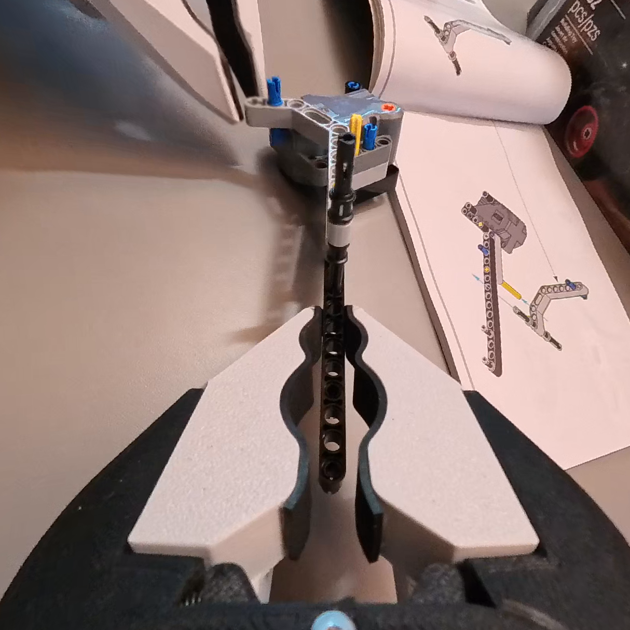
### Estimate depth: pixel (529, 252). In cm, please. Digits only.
22.5

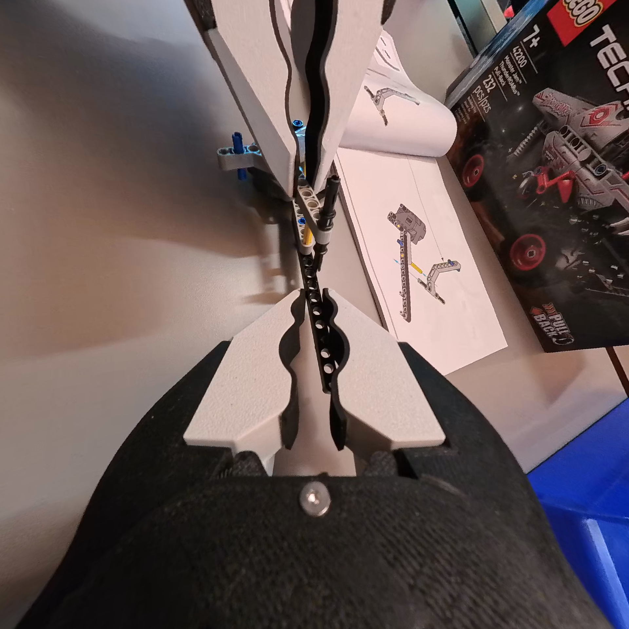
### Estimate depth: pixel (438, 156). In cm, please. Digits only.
25.9

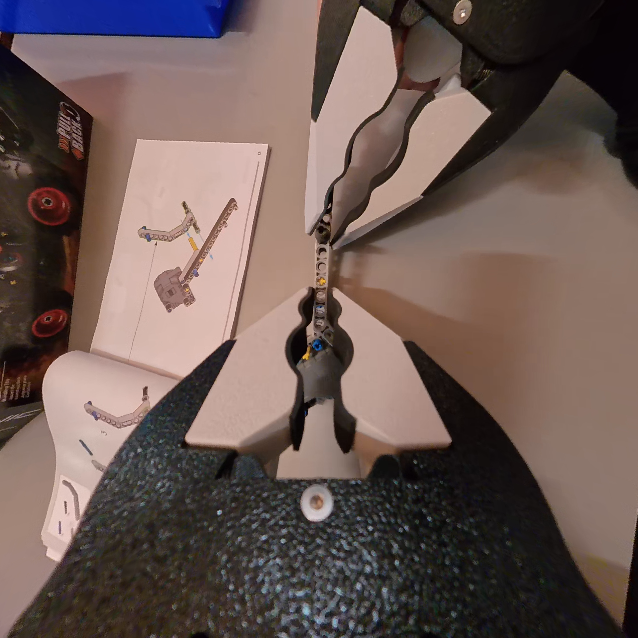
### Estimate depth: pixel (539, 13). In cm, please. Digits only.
8.9

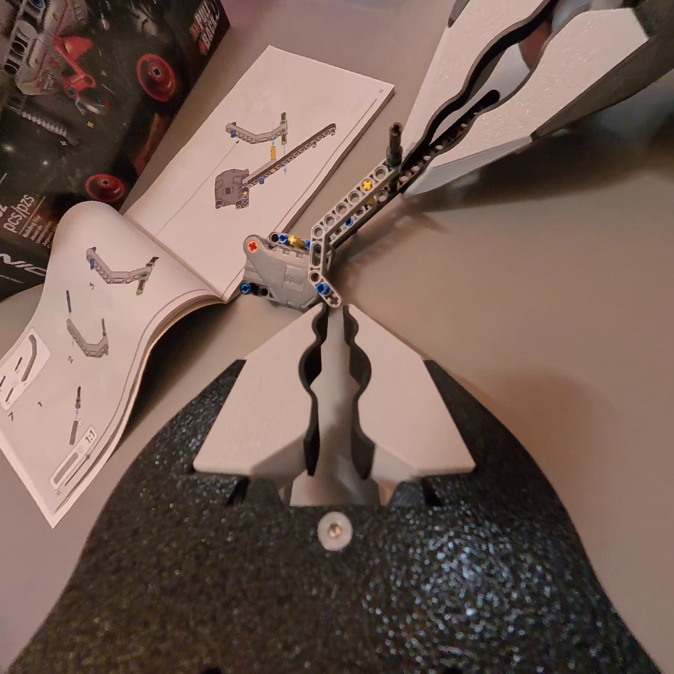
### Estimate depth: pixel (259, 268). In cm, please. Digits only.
15.8

